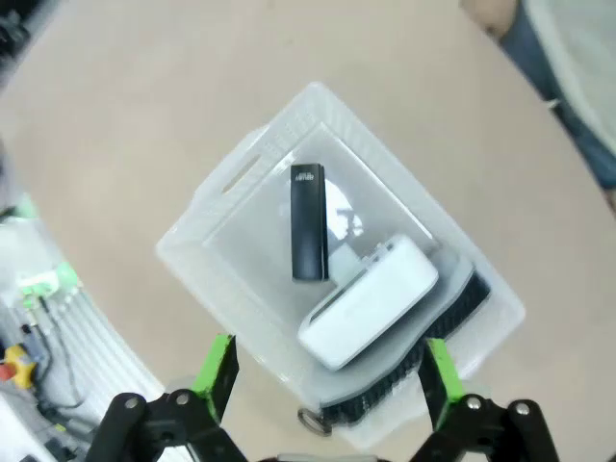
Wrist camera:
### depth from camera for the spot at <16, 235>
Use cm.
approx. 47.2 cm

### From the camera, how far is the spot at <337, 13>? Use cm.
approx. 33.8 cm

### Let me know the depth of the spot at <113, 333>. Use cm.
approx. 54.9 cm

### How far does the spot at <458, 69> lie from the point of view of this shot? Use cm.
approx. 33.0 cm

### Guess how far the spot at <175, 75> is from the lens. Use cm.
approx. 36.4 cm

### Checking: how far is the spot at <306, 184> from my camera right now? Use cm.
approx. 31.8 cm

